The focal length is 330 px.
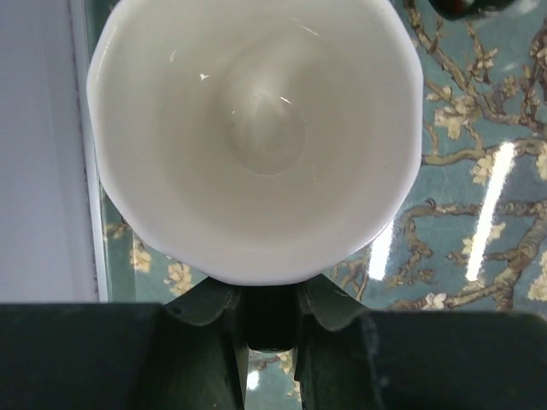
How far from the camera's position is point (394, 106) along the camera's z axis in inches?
3.34

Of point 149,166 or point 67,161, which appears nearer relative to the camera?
point 149,166

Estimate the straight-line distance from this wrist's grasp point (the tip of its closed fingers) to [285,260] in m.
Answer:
0.06

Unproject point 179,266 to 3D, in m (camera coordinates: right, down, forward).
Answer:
(-0.064, 0.040, 0.224)

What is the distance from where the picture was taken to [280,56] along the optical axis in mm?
98

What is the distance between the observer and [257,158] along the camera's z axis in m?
0.11

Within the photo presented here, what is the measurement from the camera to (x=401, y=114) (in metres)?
0.08

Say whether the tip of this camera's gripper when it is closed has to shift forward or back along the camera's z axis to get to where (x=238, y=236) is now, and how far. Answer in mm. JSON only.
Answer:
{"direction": "back", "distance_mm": 54}

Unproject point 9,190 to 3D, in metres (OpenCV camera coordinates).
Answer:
(-0.155, -0.010, 0.193)

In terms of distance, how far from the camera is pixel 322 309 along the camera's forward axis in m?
0.08

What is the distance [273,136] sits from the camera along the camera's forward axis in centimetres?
11.1

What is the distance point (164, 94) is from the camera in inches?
3.53

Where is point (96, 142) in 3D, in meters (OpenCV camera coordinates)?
(-0.042, -0.016, 0.078)

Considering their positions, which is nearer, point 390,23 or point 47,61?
point 390,23

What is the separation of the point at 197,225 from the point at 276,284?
2.8cm

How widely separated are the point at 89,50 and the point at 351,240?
0.19 metres

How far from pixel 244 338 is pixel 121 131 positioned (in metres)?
0.07

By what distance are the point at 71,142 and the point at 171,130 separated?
5.91 inches

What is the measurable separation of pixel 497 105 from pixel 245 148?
156mm

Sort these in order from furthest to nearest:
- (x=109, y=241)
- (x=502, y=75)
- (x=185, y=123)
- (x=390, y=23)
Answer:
(x=109, y=241) > (x=502, y=75) > (x=185, y=123) > (x=390, y=23)

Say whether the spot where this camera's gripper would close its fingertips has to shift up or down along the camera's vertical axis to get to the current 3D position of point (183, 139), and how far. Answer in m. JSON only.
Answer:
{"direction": "up", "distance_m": 0.040}

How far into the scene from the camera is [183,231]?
9.1 cm

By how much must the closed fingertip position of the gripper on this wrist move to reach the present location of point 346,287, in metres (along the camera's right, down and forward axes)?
(0.049, 0.033, 0.071)

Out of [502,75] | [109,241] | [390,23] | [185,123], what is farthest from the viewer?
[109,241]

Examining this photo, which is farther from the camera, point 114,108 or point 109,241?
point 109,241

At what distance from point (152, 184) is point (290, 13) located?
0.06 metres

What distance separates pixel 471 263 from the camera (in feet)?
0.69
